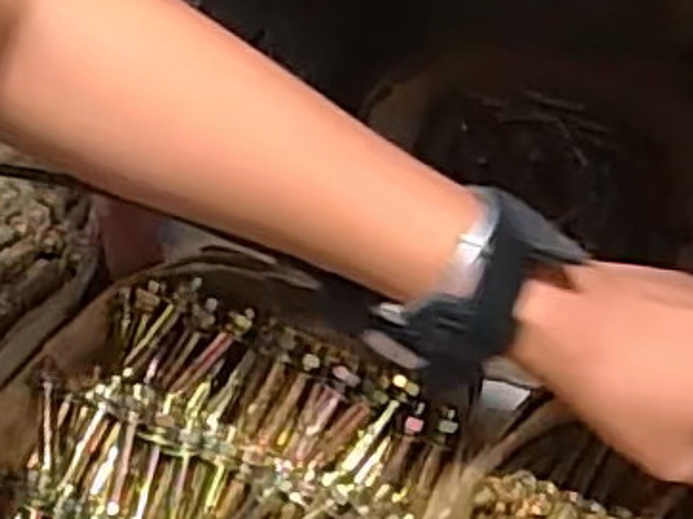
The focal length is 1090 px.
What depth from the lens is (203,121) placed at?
0.331 meters

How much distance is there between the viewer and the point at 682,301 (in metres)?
0.400

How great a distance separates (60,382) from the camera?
0.532 metres

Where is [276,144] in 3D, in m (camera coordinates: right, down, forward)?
(-0.022, -0.036, 0.340)

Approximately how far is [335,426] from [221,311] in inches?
3.07

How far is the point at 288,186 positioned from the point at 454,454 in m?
0.194

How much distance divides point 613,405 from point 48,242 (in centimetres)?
33.4

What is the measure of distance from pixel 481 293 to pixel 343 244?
0.162 feet

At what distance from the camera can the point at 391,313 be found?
379 mm

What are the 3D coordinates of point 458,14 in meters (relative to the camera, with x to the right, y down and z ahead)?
(0.066, -0.146, 0.649)

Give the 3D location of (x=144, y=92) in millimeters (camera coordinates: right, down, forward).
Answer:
(-61, -50, 323)

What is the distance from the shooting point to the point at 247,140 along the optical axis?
0.336 metres

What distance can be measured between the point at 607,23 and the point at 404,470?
296 mm

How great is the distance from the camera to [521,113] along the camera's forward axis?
27.06 inches

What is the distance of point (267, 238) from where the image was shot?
36.1 cm

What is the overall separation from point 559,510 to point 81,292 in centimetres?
25.2

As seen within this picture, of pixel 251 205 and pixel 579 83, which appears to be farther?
pixel 579 83

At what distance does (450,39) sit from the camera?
2.186ft

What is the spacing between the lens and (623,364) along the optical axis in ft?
1.252
